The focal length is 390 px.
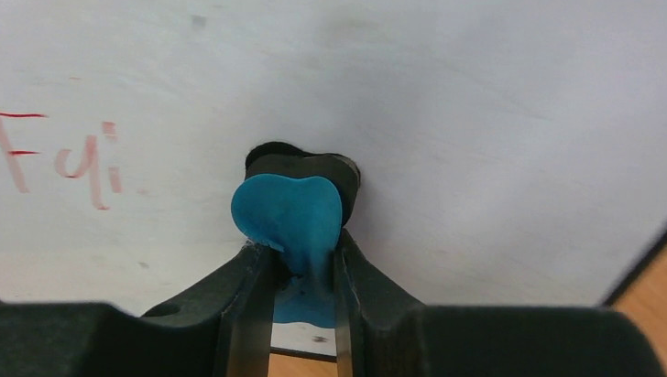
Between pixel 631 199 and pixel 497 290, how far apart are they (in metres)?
0.055

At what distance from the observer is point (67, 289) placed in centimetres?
18.7

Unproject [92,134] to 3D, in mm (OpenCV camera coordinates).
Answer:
(-82, -19, 131)

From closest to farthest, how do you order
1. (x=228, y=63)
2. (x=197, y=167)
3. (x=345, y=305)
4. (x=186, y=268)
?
(x=345, y=305) < (x=228, y=63) < (x=197, y=167) < (x=186, y=268)

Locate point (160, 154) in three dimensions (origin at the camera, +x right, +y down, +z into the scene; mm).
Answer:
(-59, -12, 133)

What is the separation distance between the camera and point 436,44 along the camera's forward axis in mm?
101

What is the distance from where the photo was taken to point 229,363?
2.52 inches

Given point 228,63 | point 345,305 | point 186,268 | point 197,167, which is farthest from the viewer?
point 186,268

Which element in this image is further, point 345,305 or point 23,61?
point 23,61

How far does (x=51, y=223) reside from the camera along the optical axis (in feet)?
0.523

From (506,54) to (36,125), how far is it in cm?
15.1

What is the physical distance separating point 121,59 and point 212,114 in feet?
0.098

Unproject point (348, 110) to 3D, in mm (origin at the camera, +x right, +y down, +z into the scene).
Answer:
(4, -23, 115)

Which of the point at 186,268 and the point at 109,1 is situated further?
the point at 186,268

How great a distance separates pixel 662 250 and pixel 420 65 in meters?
0.109

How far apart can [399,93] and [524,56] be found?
3.2 cm

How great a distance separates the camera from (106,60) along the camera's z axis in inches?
4.47

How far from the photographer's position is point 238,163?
13.2cm

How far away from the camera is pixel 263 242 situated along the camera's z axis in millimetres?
119

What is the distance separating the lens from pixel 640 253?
5.43 inches

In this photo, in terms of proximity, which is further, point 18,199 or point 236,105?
point 18,199

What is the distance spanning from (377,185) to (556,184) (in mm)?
55

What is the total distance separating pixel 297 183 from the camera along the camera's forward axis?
0.113 metres
